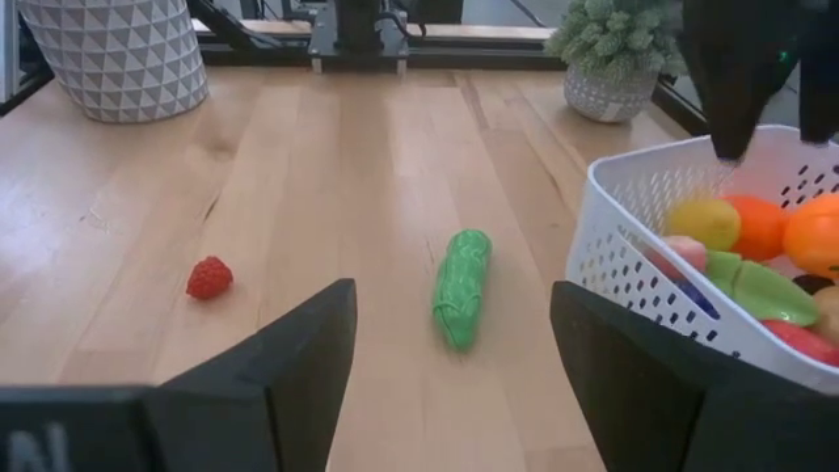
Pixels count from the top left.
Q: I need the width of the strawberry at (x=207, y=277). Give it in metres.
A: 0.028 metres
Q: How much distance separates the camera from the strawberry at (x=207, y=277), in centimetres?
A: 26.0 centimetres
